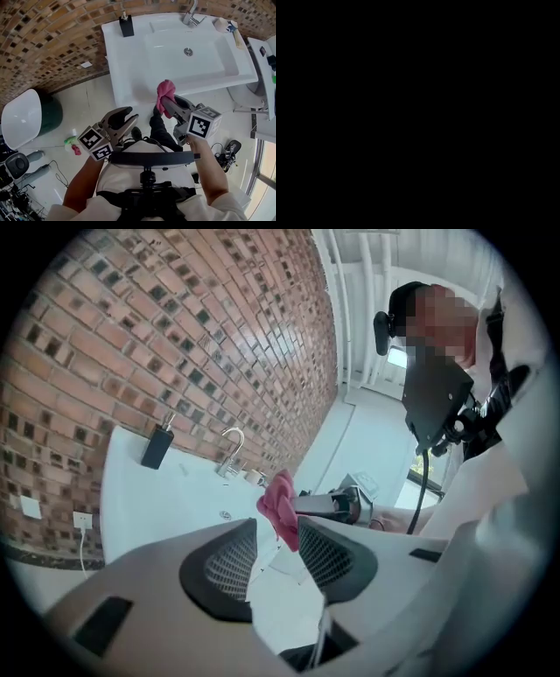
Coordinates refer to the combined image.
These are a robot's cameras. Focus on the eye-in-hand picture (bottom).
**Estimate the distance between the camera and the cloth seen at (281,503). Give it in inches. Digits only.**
7.4

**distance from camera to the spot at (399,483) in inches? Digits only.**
58.9

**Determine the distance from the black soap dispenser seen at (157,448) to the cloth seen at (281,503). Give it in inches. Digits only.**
17.1

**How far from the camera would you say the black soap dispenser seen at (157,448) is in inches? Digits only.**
13.2

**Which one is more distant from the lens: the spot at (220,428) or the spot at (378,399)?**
spot at (378,399)

